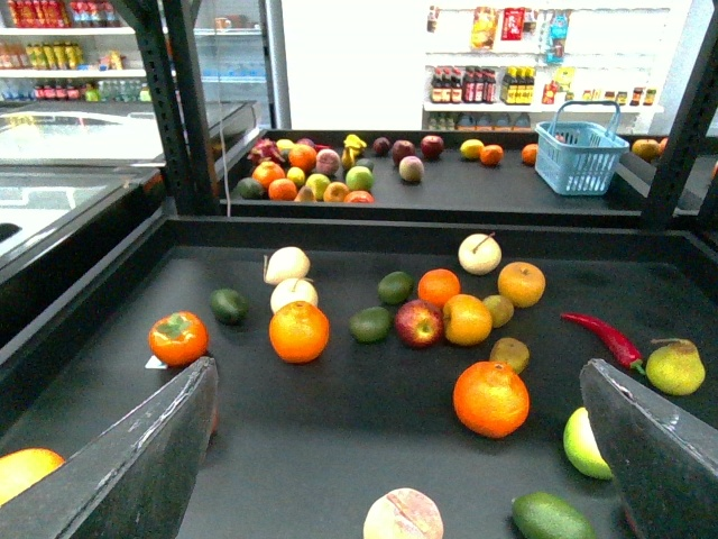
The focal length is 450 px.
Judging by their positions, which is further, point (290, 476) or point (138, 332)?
point (138, 332)

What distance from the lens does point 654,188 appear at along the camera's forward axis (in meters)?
1.041

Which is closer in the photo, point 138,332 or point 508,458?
point 508,458

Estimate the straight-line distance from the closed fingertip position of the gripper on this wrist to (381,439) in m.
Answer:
0.549

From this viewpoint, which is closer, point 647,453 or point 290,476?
point 647,453

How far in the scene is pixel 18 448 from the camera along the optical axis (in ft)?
1.985

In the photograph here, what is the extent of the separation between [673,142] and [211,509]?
3.712 ft

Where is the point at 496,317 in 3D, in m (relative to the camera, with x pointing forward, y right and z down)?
(0.795, 0.244, 0.075)

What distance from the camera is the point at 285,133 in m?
1.794

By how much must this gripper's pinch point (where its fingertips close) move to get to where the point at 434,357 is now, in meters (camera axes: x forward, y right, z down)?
(0.648, 0.119, 0.116)

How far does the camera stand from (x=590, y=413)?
3.86 inches

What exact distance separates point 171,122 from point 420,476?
2.855 feet

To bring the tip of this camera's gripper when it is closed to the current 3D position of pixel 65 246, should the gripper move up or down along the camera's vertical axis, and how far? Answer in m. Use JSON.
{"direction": "up", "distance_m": 0.078}

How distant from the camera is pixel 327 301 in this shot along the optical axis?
2.922ft

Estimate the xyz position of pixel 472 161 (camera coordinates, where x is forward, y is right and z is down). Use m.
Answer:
(1.722, 0.439, -0.439)

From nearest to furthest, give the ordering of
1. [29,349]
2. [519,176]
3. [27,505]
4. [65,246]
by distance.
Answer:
[27,505]
[29,349]
[65,246]
[519,176]

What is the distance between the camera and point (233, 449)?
601 mm

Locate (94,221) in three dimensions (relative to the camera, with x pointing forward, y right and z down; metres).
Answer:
(0.937, -0.559, -0.112)

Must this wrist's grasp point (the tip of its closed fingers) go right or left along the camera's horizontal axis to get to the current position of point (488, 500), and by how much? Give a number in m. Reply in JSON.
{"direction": "right", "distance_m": 0.148}

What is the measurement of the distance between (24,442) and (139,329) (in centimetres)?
25.3

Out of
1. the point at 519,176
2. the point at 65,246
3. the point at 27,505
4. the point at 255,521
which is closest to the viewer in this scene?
the point at 27,505

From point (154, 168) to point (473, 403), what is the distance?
3.298ft

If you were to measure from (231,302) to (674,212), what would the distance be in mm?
1085

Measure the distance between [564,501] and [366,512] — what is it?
0.783ft

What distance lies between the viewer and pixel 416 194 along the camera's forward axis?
1.427 meters

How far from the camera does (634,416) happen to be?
0.272ft

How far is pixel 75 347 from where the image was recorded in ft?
2.495
